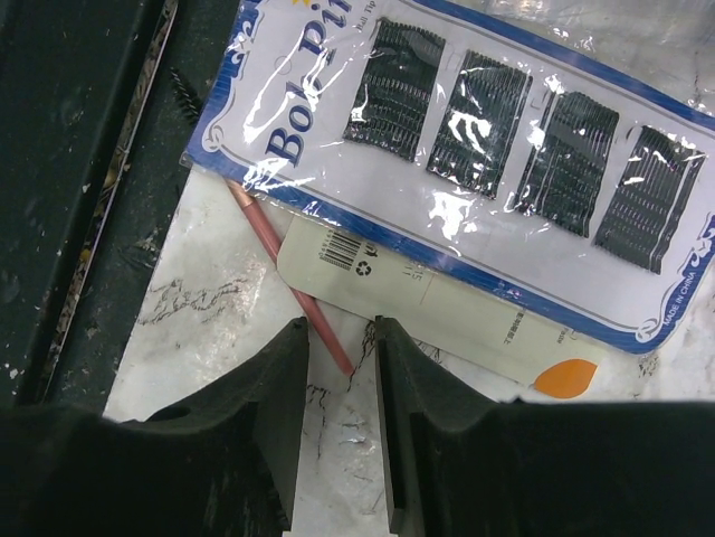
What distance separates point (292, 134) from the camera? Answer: 144 mm
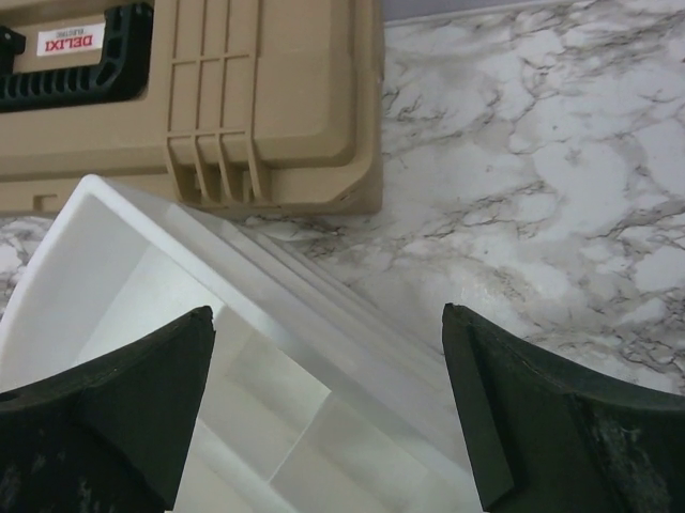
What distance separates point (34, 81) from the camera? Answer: 280 mm
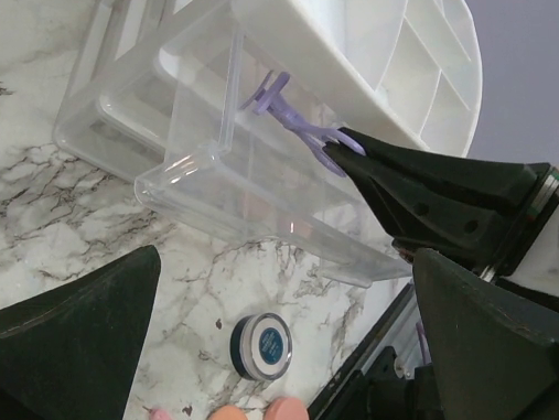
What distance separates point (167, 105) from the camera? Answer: 295 mm
